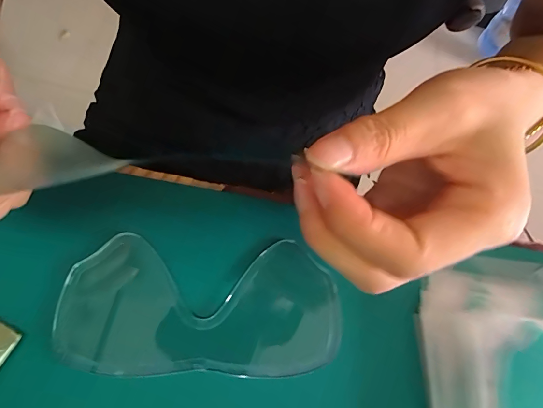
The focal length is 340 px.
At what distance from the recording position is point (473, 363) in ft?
0.52

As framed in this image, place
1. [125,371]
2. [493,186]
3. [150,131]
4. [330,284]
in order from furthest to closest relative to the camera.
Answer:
[150,131], [330,284], [125,371], [493,186]

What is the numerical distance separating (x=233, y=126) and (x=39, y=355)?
0.25 metres

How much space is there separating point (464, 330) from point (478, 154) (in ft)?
0.31

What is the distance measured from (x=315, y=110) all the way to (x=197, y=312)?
0.23 metres

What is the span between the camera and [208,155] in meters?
0.34

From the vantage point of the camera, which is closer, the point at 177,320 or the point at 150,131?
the point at 177,320

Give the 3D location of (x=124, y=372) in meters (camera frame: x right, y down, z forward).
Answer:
(-0.069, 0.079, 0.158)

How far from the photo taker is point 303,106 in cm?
33.1

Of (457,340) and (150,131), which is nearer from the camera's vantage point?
(457,340)

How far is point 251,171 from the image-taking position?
0.34 metres

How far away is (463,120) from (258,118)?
0.795 ft

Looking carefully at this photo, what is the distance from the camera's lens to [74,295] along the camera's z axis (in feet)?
0.56

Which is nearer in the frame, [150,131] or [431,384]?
[431,384]

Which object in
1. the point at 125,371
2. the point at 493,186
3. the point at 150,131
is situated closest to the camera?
the point at 493,186

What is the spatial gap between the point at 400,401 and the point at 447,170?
0.12 m

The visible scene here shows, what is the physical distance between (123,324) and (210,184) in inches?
3.48

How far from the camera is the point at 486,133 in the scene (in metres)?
0.12

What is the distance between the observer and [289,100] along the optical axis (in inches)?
13.16

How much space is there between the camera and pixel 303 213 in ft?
0.41

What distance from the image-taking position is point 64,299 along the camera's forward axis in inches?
6.63

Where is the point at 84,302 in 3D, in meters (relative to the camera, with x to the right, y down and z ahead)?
(-0.094, 0.050, 0.170)

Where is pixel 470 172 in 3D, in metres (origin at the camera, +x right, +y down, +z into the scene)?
(0.069, -0.011, 0.118)
